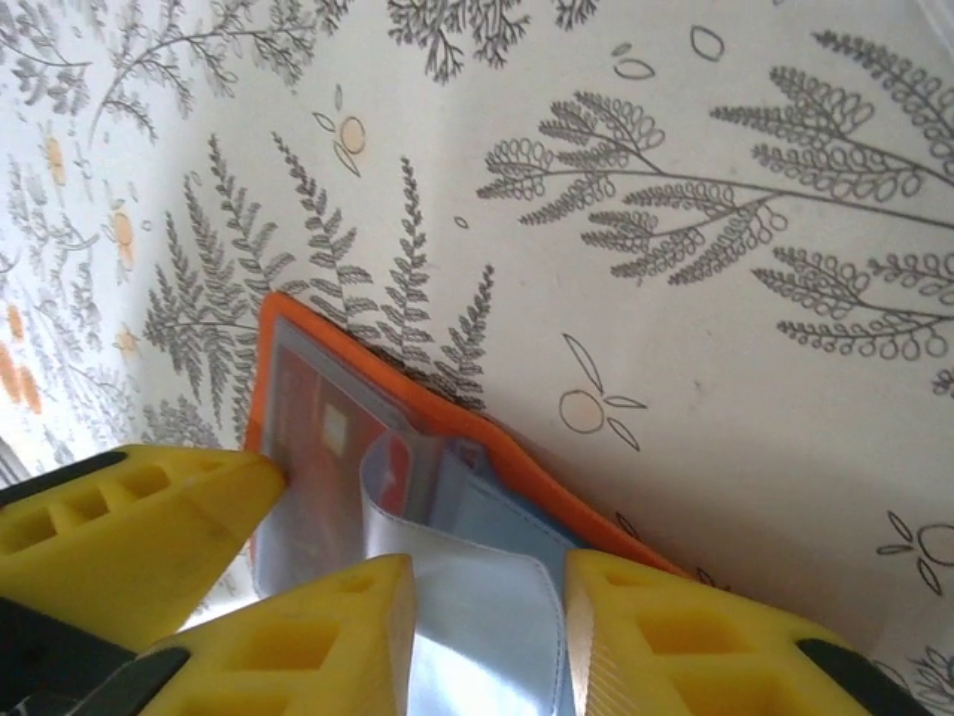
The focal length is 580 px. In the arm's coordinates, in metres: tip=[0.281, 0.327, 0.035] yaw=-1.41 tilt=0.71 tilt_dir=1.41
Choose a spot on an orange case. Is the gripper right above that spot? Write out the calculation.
Orange case: pixel (438, 413)
Where the gripper would land: (544, 537)
Offset right in the picture ≈ -0.028 m
Offset up in the picture ≈ 0.018 m
Picture right, in the arm's axes = (cos(yaw), sin(yaw)) = (cos(-1.41), sin(-1.41)) = (0.160, -0.987)
Picture up, in the arm's axes = (-sin(yaw), cos(yaw)) = (0.987, 0.160)
Move = offset right × picture right + offset up × picture up = -0.028 × (0.160, -0.987) + 0.018 × (0.987, 0.160) = (0.013, 0.031) m
Goal = tip + move = (0.281, 0.327) + (0.013, 0.031) = (0.294, 0.358) m
Distance to move = √(0.013² + 0.031²) = 0.034 m
Lined up (within 0.02 m)? 0.034 ≥ 0.02, so no
